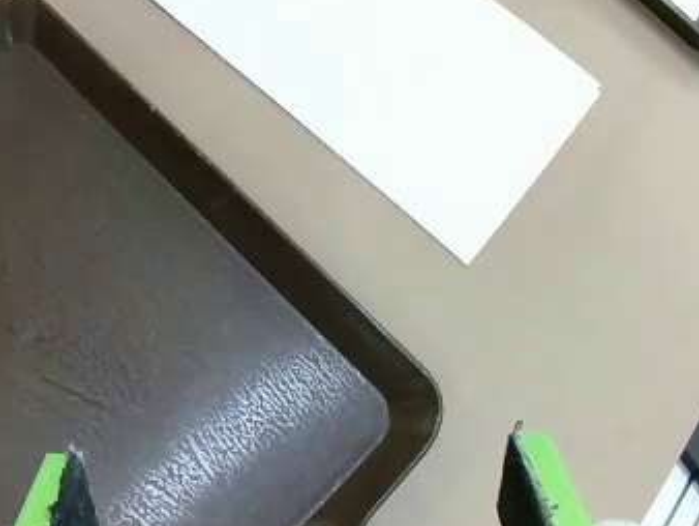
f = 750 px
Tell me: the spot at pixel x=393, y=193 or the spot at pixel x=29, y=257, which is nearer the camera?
Closer: the spot at pixel x=29, y=257
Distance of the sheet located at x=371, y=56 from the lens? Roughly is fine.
Roughly 53cm from the viewpoint.
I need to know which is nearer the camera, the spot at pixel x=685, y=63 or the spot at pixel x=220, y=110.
The spot at pixel x=220, y=110 is nearer.
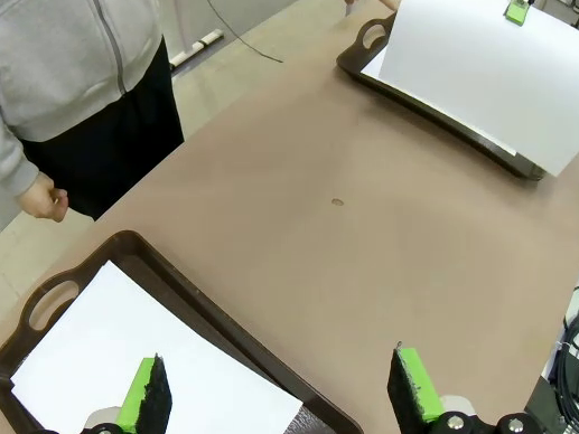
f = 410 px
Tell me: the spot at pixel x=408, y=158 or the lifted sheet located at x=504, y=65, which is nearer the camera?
Closer: the lifted sheet located at x=504, y=65
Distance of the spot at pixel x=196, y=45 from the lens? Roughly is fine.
Roughly 205cm from the viewpoint.
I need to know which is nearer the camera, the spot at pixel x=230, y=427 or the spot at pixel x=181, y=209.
The spot at pixel x=230, y=427 is nearer.
